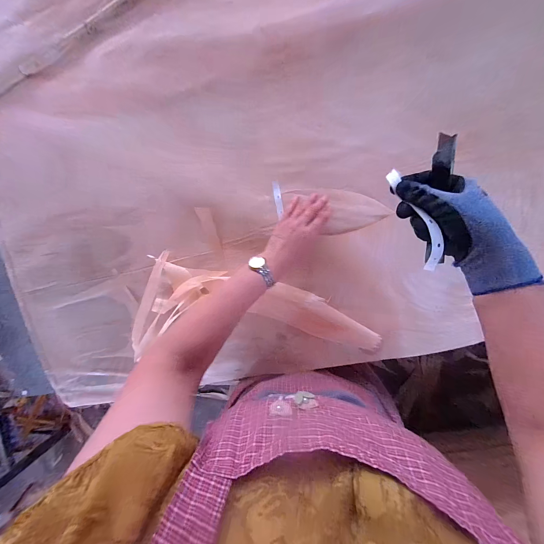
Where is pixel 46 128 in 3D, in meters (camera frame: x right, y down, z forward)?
(-0.514, -0.326, 0.569)

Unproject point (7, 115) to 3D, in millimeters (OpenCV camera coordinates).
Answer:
(-602, -356, 568)

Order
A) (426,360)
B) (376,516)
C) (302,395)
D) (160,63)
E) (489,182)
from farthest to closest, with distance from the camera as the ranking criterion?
1. (426,360)
2. (160,63)
3. (489,182)
4. (302,395)
5. (376,516)

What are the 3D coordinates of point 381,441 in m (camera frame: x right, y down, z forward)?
(0.100, 0.155, 0.228)

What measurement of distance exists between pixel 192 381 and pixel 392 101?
59.0cm

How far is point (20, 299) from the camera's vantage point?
1.989 ft

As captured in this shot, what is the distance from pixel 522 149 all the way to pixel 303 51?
1.442ft

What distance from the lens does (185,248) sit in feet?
1.83

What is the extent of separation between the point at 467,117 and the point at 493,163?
0.10 meters

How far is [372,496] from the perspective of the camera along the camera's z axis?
0.584 ft

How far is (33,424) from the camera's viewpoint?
1.47 metres

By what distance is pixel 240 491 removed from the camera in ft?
0.62

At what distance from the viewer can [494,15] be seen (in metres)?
0.46

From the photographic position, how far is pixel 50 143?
58.3 cm

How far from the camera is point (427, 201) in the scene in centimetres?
30.7

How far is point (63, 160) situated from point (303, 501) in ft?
2.57

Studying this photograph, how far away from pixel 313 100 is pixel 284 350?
523 mm

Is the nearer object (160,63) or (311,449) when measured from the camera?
(311,449)

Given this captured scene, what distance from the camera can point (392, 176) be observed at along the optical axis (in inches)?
13.51

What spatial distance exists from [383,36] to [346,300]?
1.630ft

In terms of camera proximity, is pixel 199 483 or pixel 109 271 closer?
pixel 199 483

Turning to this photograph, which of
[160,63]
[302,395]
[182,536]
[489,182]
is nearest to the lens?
[182,536]

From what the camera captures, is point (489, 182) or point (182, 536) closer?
point (182, 536)
